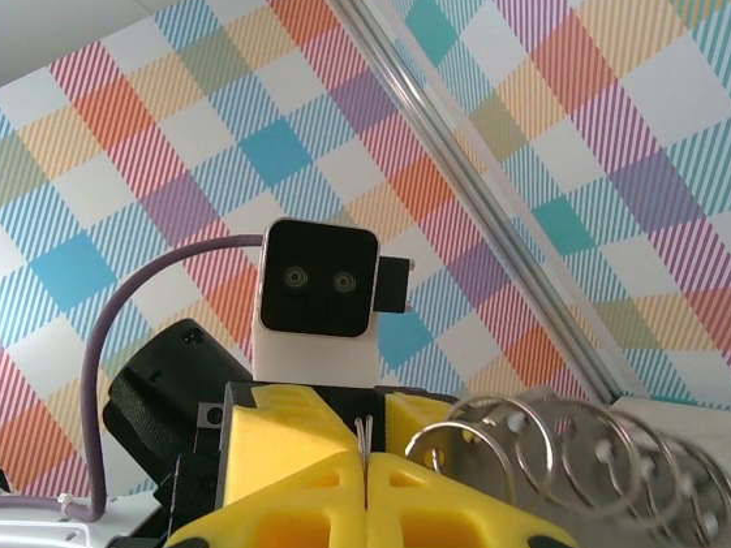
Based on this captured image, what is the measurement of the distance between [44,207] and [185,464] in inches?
28.14

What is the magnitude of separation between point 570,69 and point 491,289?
382mm

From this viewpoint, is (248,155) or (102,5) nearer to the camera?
(248,155)

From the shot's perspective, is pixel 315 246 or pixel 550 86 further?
pixel 550 86

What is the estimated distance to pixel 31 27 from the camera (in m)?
2.265

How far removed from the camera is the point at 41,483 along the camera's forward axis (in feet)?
2.229

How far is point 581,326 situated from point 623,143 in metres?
0.367

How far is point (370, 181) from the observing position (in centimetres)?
84.9

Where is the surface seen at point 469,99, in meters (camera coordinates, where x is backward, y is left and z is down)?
(-0.776, -0.156, -0.262)

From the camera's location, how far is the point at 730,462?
571mm

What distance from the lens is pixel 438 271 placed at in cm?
85.5

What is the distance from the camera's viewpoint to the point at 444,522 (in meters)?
0.071

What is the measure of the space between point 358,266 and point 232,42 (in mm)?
766

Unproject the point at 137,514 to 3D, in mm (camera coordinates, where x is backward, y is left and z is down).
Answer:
(-294, 134, 142)

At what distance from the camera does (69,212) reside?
73.7 centimetres

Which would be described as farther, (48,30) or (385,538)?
(48,30)

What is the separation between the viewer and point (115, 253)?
0.744 metres
